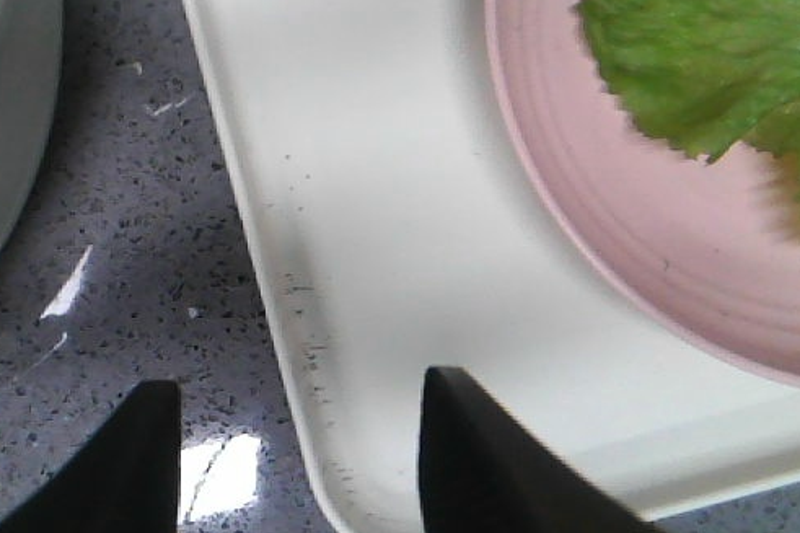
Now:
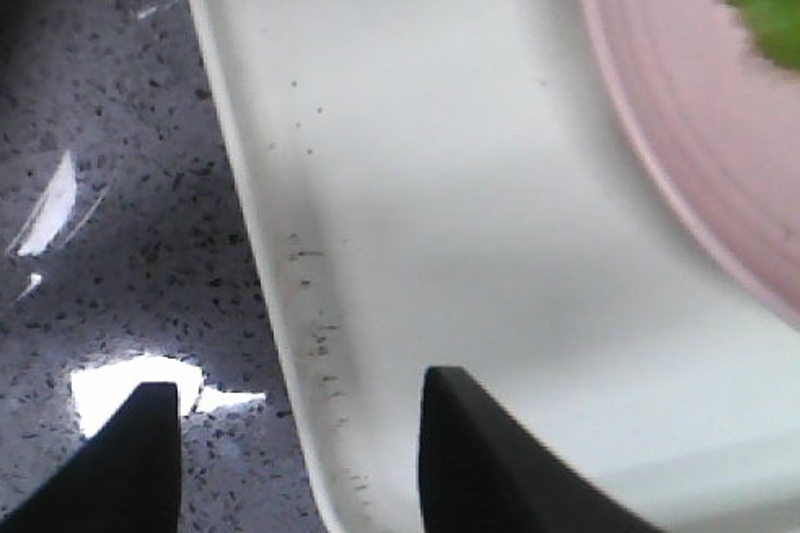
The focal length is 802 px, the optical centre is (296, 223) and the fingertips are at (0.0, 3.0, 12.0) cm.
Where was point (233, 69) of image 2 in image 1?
[241, 146]
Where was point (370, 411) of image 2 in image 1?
[352, 415]
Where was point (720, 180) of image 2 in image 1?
[611, 223]
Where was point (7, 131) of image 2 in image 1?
[64, 198]
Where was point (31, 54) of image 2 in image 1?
[84, 138]
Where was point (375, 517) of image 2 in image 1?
[358, 503]
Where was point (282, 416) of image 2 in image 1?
[282, 422]
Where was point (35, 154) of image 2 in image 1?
[85, 215]
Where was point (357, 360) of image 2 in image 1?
[341, 374]
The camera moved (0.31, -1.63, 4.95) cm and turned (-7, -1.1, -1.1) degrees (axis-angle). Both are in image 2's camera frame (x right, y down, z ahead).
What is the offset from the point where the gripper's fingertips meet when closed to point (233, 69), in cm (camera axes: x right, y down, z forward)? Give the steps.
In image 1: (241, 146)
Lens distortion: small
Without the rotation = (241, 146) rotated by (7, 1.1, 1.1) degrees = (258, 45)
Disparity in x = 258 - 233 = 25 px
Pixels from centre = 258 - 296 = -38 px
Depth = (focal length × move right - pixels from centre × move ahead) / disparity = (802 × 0.31 - (-38) × 4.95) / 25 = (248.62 - (-188.1)) / 25 = 436.72 / 25 = 17.5 cm
Right of the camera = (x - centre x) × depth / focal length = (233 - 296) × 17.5 / 802 = -1.4 cm
Down from the camera = (y - centre y) × depth / focal length = (69 - 223) × 17.5 / 802 = -3.4 cm
Offset = (right, down, depth) - fingertips = (-1.4, -3.4, 17.5) - (0.0, 3.0, 12.0) = (-1.4, -6.4, 5.5) cm
Between the fingers? no
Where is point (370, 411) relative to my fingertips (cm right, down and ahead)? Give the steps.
In image 1: (352, 415)
Lens distortion: small
Without the rotation = (352, 415) rotated by (7, 1.1, 1.1) degrees = (363, 315)
Disparity in y = 315 - 411 = -96 px
Pixels from centre = 315 - 223 = 92 px
Depth = (focal length × move down - pixels from centre × move ahead) / disparity = (802 × (-1.63) - 92 × 4.95) / (-96) = (-1307.26 - 455.4) / (-96) = -1762.66 / (-96) = 18.4 cm
Right of the camera = (x - centre x) × depth / focal length = (370 - 296) × 18.4 / 802 = 1.7 cm
Down from the camera = (y - centre y) × depth / focal length = (411 - 223) × 18.4 / 802 = 4.3 cm
Offset = (right, down, depth) - fingertips = (1.7, 4.3, 18.4) - (0.0, 3.0, 12.0) = (1.7, 1.3, 6.4) cm
Between the fingers? no
